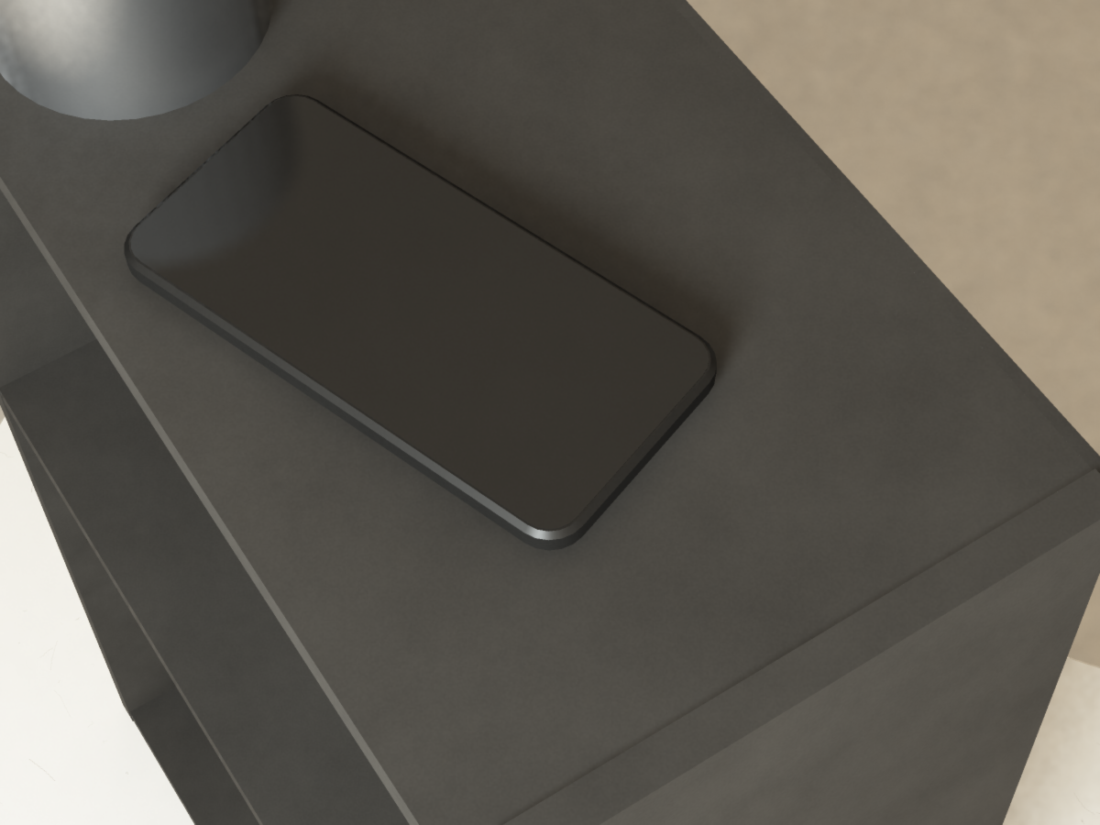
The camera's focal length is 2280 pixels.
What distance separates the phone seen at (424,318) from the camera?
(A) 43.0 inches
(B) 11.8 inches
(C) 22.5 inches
(C) 22.5 inches
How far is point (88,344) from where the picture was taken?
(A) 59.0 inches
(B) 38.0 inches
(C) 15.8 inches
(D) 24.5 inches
(B) 38.0 inches
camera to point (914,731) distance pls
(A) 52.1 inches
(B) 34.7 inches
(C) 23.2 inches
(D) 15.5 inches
(C) 23.2 inches
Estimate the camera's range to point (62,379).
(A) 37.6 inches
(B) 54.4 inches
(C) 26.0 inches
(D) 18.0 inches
(A) 37.6 inches
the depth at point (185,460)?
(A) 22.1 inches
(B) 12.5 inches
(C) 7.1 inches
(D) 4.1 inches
(A) 22.1 inches
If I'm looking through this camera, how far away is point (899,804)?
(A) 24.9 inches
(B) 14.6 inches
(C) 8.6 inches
(A) 24.9 inches
